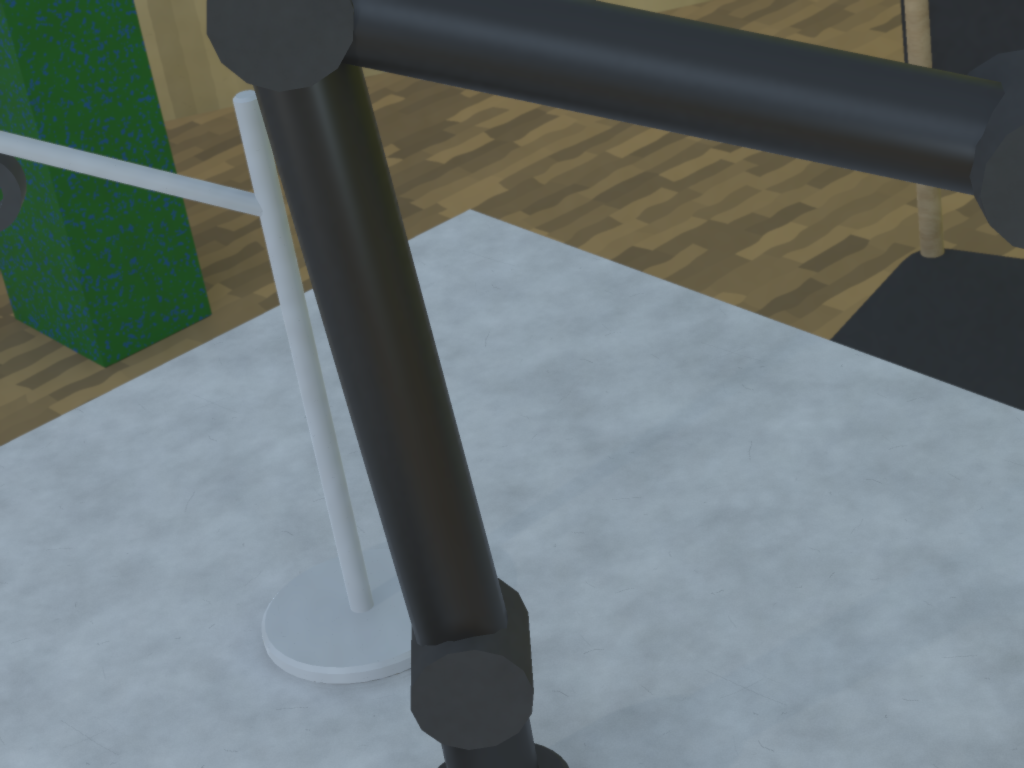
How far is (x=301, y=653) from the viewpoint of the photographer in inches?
55.58

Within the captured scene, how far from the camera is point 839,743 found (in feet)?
4.183

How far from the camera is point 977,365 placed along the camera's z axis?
233.6 centimetres

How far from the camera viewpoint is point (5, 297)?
3.959 meters

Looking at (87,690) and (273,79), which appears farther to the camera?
(87,690)

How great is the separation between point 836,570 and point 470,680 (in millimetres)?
363

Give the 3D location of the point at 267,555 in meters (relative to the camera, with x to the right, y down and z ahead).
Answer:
(-0.176, 0.123, 1.546)

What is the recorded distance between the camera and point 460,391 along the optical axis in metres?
1.710

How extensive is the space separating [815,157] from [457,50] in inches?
6.58

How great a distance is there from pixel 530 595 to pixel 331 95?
1.769 feet

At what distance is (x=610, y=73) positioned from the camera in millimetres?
955

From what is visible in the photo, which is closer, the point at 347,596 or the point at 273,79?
the point at 273,79

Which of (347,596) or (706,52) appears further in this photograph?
(347,596)

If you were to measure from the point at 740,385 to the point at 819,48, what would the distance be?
0.714 meters

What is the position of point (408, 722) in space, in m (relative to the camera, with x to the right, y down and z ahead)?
(-0.065, 0.213, 1.355)

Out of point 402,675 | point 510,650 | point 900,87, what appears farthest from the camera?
point 402,675

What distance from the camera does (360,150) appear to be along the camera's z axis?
102.0 cm

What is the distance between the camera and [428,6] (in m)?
0.966

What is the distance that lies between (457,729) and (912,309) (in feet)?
4.629

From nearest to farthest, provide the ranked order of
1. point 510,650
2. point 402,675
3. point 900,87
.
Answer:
point 900,87 → point 510,650 → point 402,675

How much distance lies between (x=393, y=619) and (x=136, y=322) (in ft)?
7.600

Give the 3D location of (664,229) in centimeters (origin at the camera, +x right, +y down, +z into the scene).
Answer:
(26.9, -27.2, 378.9)

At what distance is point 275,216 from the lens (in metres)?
1.297
